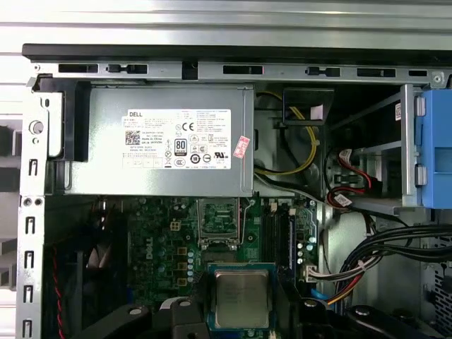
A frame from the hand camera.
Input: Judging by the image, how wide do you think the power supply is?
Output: 10.6 centimeters
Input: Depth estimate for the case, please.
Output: 18.9 centimeters
